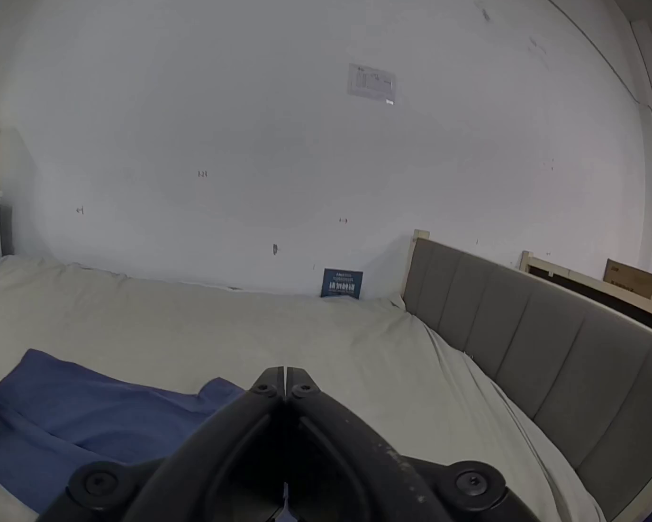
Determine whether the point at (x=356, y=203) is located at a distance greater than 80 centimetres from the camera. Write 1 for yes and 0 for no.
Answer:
1
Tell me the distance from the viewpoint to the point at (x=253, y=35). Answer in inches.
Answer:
34.4 inches
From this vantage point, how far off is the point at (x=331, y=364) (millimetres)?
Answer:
632 millimetres
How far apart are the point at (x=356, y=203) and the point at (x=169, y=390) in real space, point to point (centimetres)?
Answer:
96.4 centimetres
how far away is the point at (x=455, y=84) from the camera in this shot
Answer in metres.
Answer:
1.074 metres
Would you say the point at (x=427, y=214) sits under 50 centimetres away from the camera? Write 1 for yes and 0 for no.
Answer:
0
